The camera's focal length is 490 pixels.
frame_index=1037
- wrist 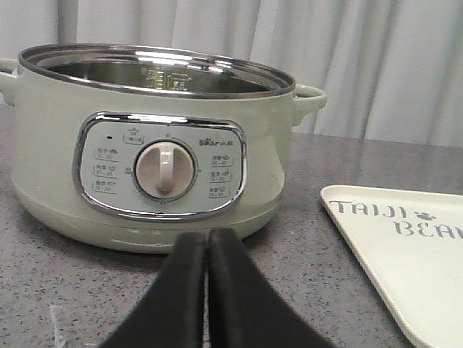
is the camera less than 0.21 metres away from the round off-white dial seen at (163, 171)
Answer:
No
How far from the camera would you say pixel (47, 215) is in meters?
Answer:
Roughly 0.364 metres.
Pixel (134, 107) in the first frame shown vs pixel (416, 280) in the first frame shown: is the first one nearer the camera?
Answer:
Yes
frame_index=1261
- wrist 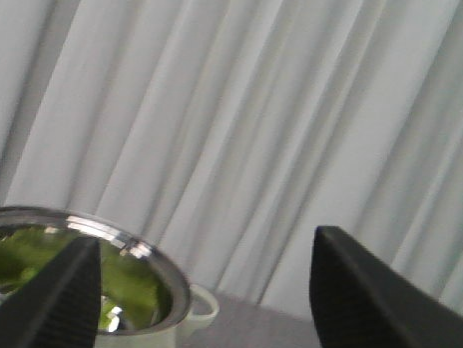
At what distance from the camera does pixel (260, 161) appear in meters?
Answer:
Its depth is about 0.862 metres.
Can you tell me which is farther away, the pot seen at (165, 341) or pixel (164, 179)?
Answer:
The farther one is pixel (164, 179).
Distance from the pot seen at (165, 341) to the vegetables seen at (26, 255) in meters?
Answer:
It comes to 0.212 metres.
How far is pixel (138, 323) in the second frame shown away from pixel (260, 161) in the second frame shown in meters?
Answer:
Just about 0.386 metres.
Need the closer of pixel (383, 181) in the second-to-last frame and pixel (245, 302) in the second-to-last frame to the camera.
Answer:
The nearer one is pixel (245, 302) in the second-to-last frame.
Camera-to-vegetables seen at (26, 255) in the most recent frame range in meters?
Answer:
That's 0.560 metres.
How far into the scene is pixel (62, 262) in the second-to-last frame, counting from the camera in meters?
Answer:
It's 0.363 metres away.
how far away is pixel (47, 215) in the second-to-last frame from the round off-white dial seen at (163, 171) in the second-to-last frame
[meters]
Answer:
It comes to 0.109 metres.
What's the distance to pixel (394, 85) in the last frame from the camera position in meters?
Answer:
0.855 metres or so.
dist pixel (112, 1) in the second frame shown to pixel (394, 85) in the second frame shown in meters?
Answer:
I'd say 0.492 metres.
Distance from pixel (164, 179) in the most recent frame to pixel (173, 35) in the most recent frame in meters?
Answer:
Estimated: 0.245 metres.
